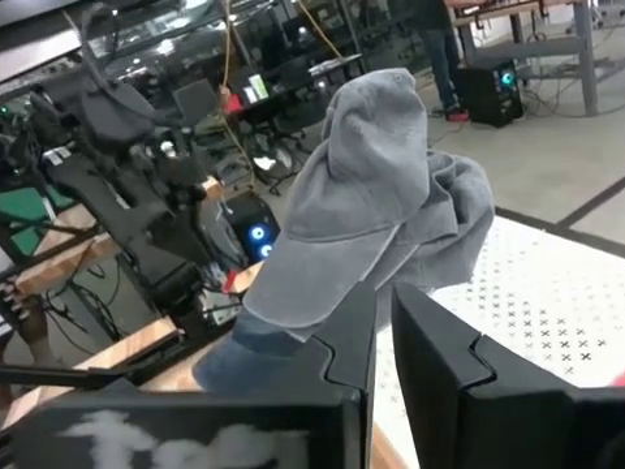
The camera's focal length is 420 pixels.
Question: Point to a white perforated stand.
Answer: (587, 313)

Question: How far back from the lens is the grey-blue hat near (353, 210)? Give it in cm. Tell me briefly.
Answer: Maybe 34.9 cm.

